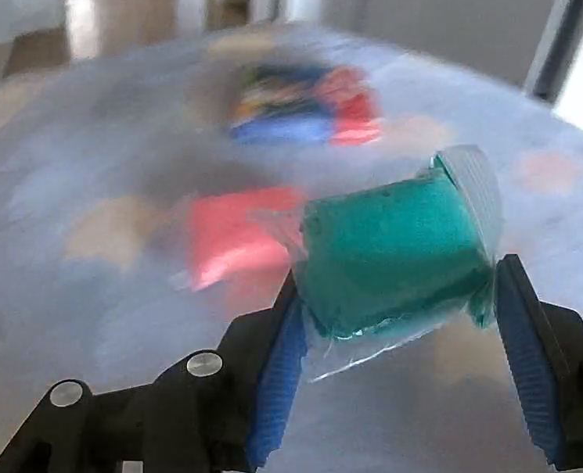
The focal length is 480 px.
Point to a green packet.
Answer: (x=390, y=261)
